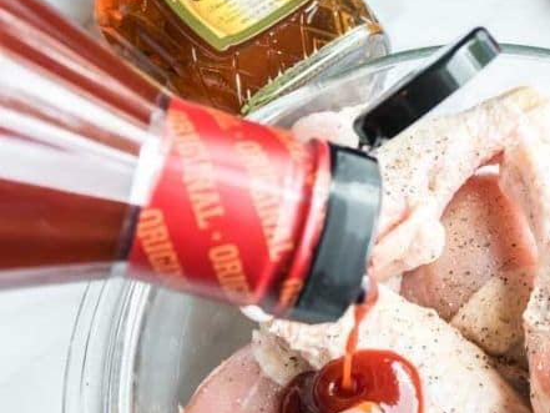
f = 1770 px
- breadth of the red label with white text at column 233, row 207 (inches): 1.8
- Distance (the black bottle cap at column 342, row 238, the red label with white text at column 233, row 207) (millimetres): 28
